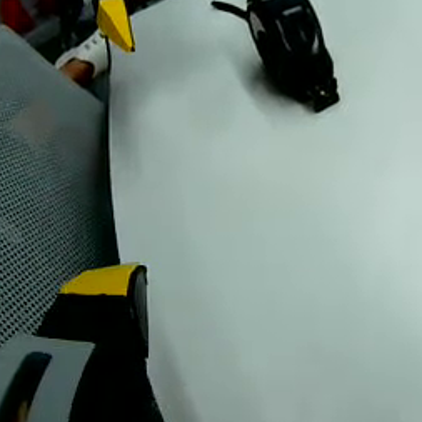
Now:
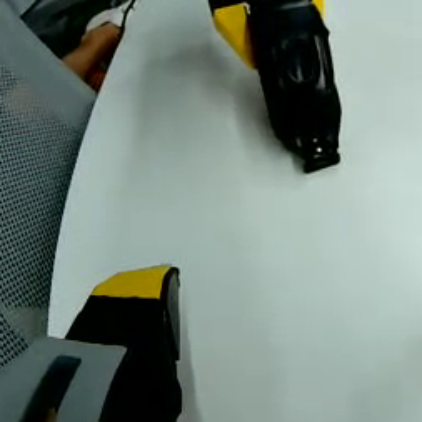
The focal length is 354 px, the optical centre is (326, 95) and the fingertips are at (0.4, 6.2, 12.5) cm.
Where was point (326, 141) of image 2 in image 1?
[327, 85]
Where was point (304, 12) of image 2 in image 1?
out of view
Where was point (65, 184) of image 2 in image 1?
[97, 183]
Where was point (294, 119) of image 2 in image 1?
[300, 73]
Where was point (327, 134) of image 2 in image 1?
[327, 80]
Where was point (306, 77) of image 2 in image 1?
[307, 38]
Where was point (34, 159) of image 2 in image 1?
[65, 164]
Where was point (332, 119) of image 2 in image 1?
[328, 70]
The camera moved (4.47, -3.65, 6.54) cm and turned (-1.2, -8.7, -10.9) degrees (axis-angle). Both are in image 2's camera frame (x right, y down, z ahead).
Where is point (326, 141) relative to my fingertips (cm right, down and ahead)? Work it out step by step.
Same point in image 1: (327, 85)
Lens distortion: small
With the camera's turn undone = (327, 85) rotated by (1.2, 8.7, 10.9) degrees = (384, 83)
Shift in x = 384 - 326 = 58 px
Pixels from centre = 384 - 326 = 58 px
Depth = (focal length * move right - pixels from centre * move ahead) / shift = (354 * 4.47 - 58 * 6.54) / 58 = (1582.38 - 379.32) / 58 = 1203.06 / 58 = 20.7 cm
Right of the camera = (x - centre x) * depth / focal length = (326 - 326) * 20.7 / 354 = 0.0 cm
Down from the camera = (y - centre y) * depth / focal length = (141 - 95) * 20.7 / 354 = 2.7 cm
From the fingertips = (right, down, depth) - fingertips = (0.0, 2.7, 20.7) - (0.4, 6.2, 12.5) = (-0.4, -3.5, 8.2) cm
Between the fingers? no
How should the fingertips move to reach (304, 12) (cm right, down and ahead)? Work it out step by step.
Same point in image 1: out of view, so can't triangulate
Depth: about 20.3 cm
Right of the camera = (x - centre x) * depth / focal length = (304 - 326) * 20.3 / 354 = -1.3 cm
Down from the camera = (y - centre y) * depth / focal length = (12 - 95) * 20.3 / 354 = -4.8 cm
From the fingertips = (right, down, depth) - fingertips = (-1.3, -4.8, 20.3) - (0.4, 6.2, 12.5) = (-1.7, -11.0, 7.8) cm
Between the fingers? no
